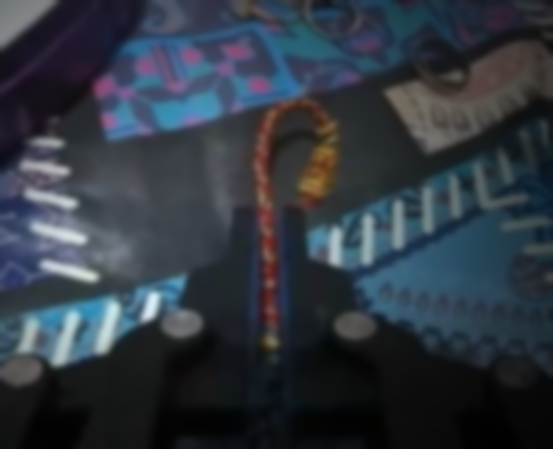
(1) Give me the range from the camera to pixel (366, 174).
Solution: I'd estimate 14.8 centimetres.
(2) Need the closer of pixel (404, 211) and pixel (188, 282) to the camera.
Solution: Pixel (188, 282) is closer to the camera.
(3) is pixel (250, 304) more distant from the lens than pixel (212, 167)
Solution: no
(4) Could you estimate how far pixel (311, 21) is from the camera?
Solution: Looks like 17.1 centimetres.
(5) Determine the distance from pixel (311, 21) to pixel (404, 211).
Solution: Somewhere around 7.7 centimetres.
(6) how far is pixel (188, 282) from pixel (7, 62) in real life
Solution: Estimated: 7.1 centimetres.
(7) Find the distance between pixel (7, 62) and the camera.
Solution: The depth is 11.2 centimetres.
